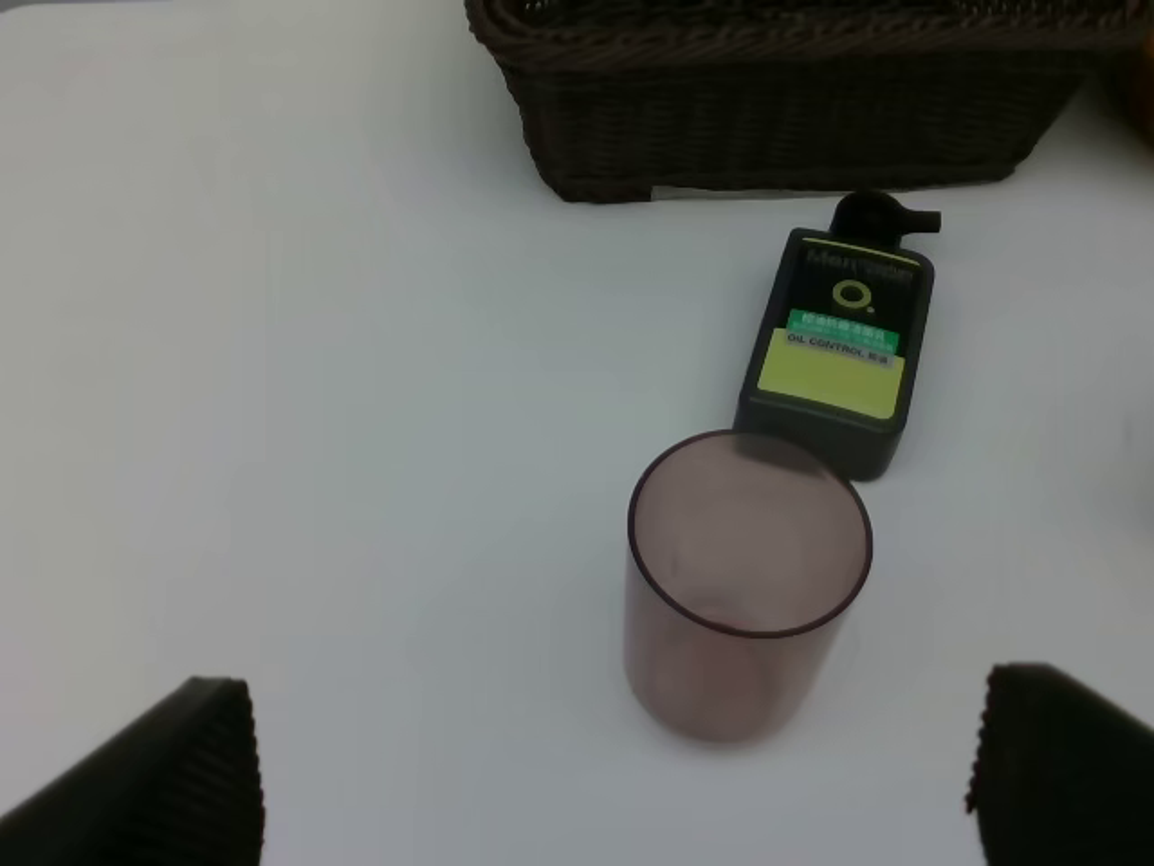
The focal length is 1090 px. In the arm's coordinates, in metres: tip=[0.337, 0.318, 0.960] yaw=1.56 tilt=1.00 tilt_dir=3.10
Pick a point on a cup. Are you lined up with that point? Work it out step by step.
Cup: pixel (751, 540)
Spot straight below the gripper: below the picture
Error right in the picture ≈ 0.064 m
Error up in the picture ≈ 0.132 m
Picture right, in the arm's axes = (cos(yaw), sin(yaw)) = (cos(1.56), sin(1.56)) = (0.011, 1.000)
Picture up, in the arm's axes = (-sin(yaw), cos(yaw)) = (-1.000, 0.011)
Move = error right × picture right + error up × picture up = 0.064 × (0.011, 1.000) + 0.132 × (-1.000, 0.011) = (-0.131, 0.065) m
Target = tip + move = (0.337, 0.318) + (-0.131, 0.065) = (0.206, 0.383) m
Length of the move = √((-0.131)² + 0.065²) = 0.146 m
Lined up (within 0.02 m)? 0.146 ≥ 0.02, so no
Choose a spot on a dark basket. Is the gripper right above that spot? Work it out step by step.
Dark basket: pixel (642, 94)
Spot straight below the gripper: below the picture
Error right in the picture ≈ 0.034 m
Error up in the picture ≈ 0.346 m
Picture right, in the arm's axes = (cos(yaw), sin(yaw)) = (cos(1.56), sin(1.56)) = (0.011, 1.000)
Picture up, in the arm's axes = (-sin(yaw), cos(yaw)) = (-1.000, 0.011)
Move = error right × picture right + error up × picture up = 0.034 × (0.011, 1.000) + 0.346 × (-1.000, 0.011) = (-0.346, 0.038) m
Target = tip + move = (0.337, 0.318) + (-0.346, 0.038) = (-0.009, 0.356) m
Length of the move = √((-0.346)² + 0.038²) = 0.348 m
Lined up (within 0.02 m)? 0.348 ≥ 0.02, so no
